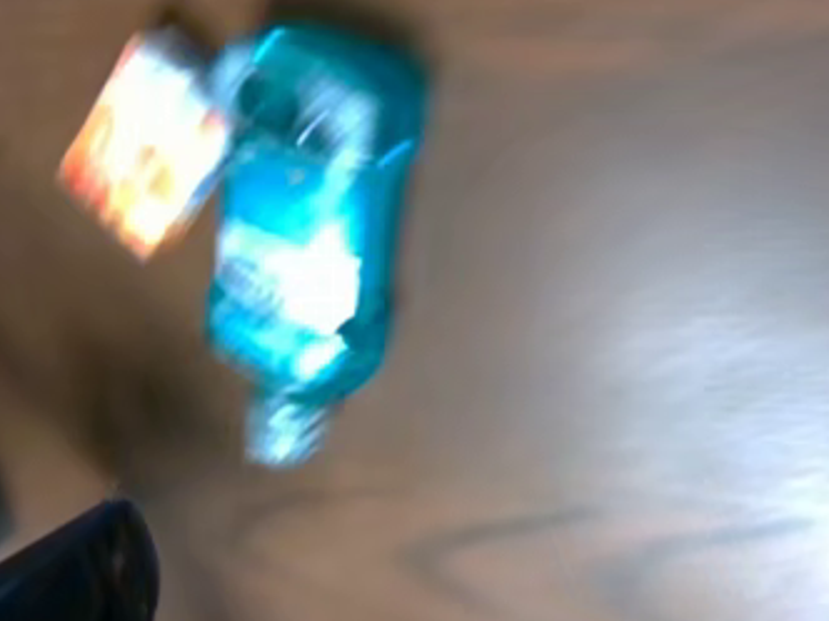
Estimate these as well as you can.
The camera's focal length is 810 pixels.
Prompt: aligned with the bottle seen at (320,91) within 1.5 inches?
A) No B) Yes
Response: A

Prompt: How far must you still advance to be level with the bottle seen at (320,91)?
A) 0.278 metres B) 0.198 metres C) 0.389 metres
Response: B

